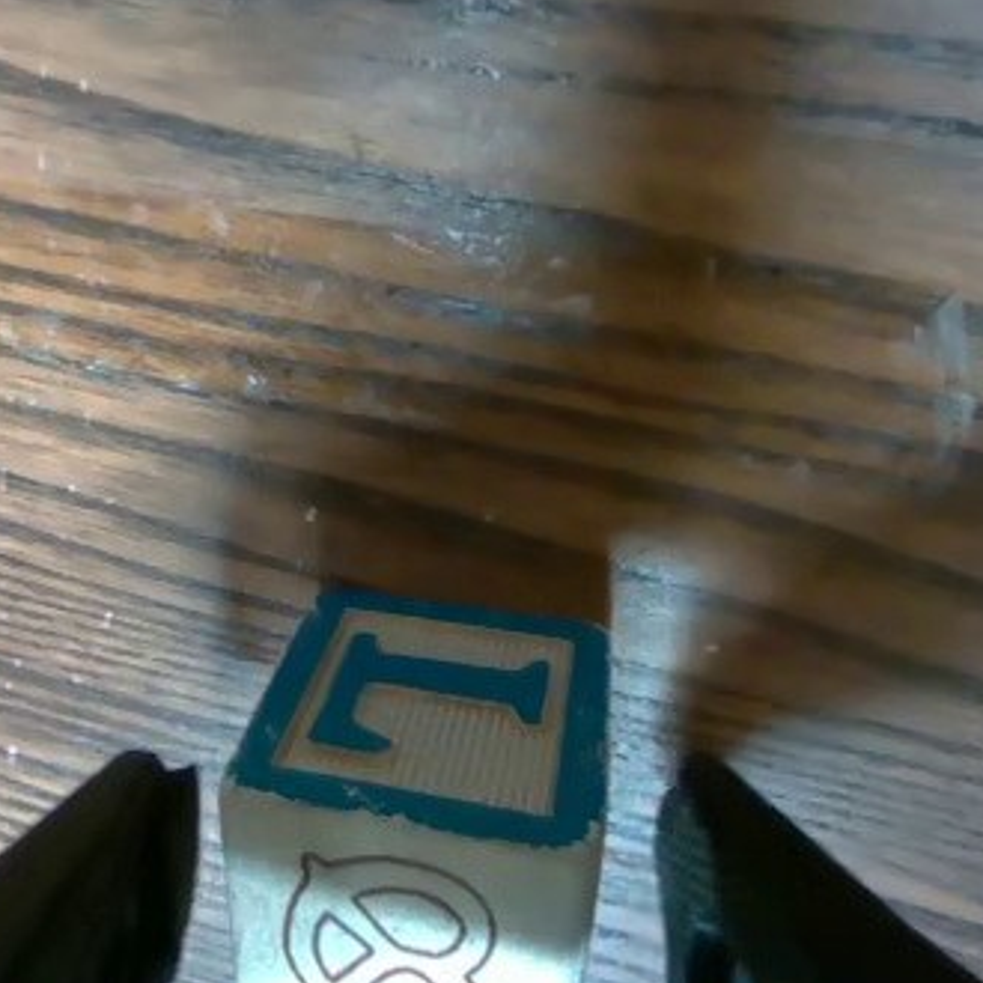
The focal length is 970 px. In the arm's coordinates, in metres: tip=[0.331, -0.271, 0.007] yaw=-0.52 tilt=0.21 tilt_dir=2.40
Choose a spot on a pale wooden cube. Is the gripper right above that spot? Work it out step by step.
Pale wooden cube: pixel (412, 793)
Where the gripper would land: (384, 809)
Offset right in the picture ~ 0.006 m
Offset up in the picture ~ 0.016 m
Picture right, in the arm's axes = (cos(yaw), sin(yaw)) = (cos(-0.52), sin(-0.52)) = (0.868, -0.497)
Picture up, in the arm's axes = (-sin(yaw), cos(yaw)) = (0.497, 0.868)
Move = offset right * picture right + offset up * picture up = 0.006 * (0.868, -0.497) + 0.016 * (0.497, 0.868) = (0.013, 0.011) m
Goal = tip + move = (0.331, -0.271) + (0.013, 0.011) = (0.344, -0.260) m
Distance to move = sqrt(0.013**2 + 0.011**2) = 0.017 m
Lined up (within 0.02 m)? 0.017 < 0.02, so yes
